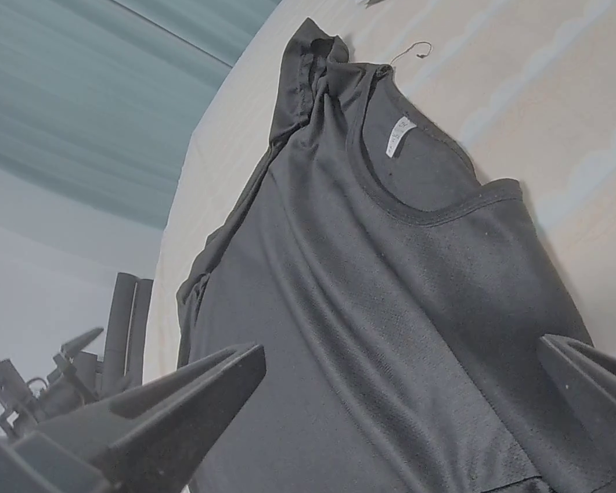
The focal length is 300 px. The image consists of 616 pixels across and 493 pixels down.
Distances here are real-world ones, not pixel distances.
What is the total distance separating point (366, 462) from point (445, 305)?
108 millimetres

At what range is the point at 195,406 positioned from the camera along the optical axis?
7.2 centimetres

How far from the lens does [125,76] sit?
146.5cm

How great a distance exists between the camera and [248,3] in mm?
1193

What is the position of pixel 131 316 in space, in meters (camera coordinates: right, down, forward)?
(-1.331, 0.542, 2.205)

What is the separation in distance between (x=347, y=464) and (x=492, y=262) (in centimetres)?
15.3

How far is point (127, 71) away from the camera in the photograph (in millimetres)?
1439

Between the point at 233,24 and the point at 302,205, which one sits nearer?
the point at 302,205

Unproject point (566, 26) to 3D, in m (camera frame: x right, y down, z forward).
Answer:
(0.144, -0.127, 0.100)

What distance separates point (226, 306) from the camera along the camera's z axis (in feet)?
1.277

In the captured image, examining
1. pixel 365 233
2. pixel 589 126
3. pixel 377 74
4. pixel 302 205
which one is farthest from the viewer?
pixel 302 205

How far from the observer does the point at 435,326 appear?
0.142 m

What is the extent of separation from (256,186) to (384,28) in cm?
25.3

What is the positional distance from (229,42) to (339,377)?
1.677 meters

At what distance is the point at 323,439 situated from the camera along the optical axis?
0.197 meters

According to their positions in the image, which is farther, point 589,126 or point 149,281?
point 149,281

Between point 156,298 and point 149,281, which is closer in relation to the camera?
point 156,298

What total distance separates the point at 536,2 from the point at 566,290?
190 mm

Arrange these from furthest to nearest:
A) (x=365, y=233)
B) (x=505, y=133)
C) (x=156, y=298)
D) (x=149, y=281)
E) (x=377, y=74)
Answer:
1. (x=149, y=281)
2. (x=156, y=298)
3. (x=377, y=74)
4. (x=365, y=233)
5. (x=505, y=133)

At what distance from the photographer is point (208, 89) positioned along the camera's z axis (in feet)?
5.179

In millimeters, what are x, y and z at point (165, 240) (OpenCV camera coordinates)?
(-517, -10, 1093)

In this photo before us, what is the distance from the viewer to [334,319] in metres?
0.214

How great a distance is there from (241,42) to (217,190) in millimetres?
1209
